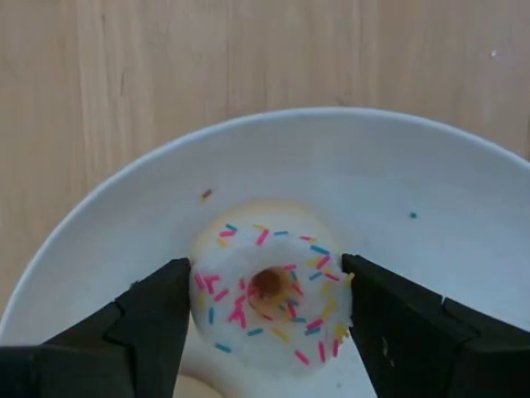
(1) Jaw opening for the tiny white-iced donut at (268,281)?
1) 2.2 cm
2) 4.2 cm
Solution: 2)
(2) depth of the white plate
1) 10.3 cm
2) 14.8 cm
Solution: 1)
